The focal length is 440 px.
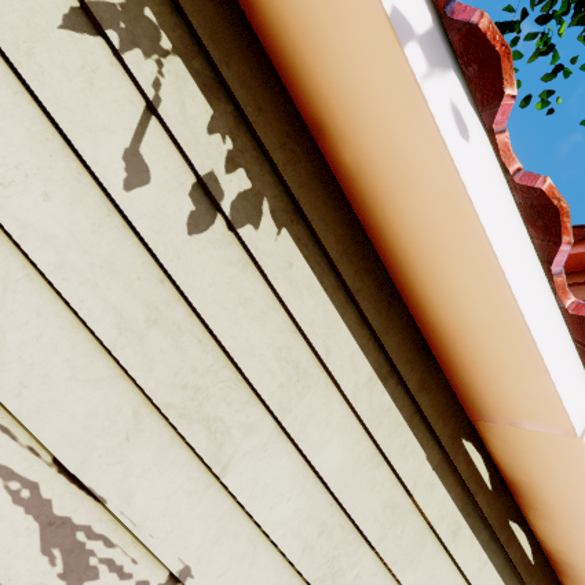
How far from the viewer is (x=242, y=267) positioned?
1.42 meters

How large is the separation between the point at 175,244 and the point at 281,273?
342 mm

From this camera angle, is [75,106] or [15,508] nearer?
[15,508]

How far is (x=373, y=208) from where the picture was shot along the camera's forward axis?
1.58 m

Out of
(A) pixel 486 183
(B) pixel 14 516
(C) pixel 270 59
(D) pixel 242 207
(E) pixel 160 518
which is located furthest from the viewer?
(C) pixel 270 59

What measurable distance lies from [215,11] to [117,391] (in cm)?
117

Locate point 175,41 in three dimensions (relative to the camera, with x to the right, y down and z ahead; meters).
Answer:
(-0.33, -0.72, 1.40)

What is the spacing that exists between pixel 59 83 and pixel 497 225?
125 centimetres

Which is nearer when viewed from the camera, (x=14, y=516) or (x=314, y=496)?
(x=14, y=516)

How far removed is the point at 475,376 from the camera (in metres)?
1.67

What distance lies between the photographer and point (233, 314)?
138cm

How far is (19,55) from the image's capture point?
1.19 meters

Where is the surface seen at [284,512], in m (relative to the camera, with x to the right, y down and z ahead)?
(-0.02, 0.72, 1.39)

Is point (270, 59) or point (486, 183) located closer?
point (486, 183)

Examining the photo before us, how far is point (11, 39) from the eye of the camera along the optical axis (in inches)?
46.9

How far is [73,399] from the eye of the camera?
1.16 m

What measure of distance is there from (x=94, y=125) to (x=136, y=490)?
3.19 ft

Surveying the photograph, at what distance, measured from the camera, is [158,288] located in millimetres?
1296

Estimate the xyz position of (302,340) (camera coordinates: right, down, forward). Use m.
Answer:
(0.04, 0.17, 1.50)

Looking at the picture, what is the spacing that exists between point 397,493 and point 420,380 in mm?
454

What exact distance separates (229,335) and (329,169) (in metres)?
0.71

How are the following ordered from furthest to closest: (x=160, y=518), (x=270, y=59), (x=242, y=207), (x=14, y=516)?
1. (x=270, y=59)
2. (x=242, y=207)
3. (x=160, y=518)
4. (x=14, y=516)

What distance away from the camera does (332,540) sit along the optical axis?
1.47 metres
